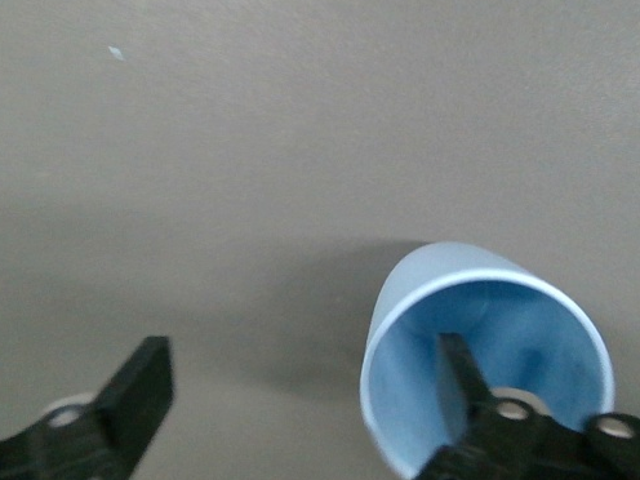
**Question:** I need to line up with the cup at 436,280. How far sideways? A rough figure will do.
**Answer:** 5cm right.

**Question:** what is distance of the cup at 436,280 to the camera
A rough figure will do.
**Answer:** ~18cm.

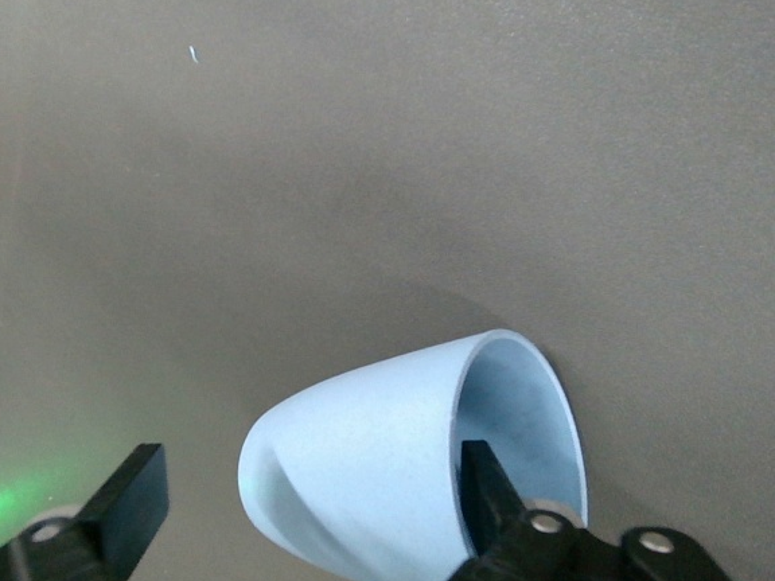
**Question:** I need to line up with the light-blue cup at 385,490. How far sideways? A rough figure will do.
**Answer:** 2cm right.

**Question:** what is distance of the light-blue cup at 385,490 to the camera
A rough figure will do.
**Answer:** ~14cm.

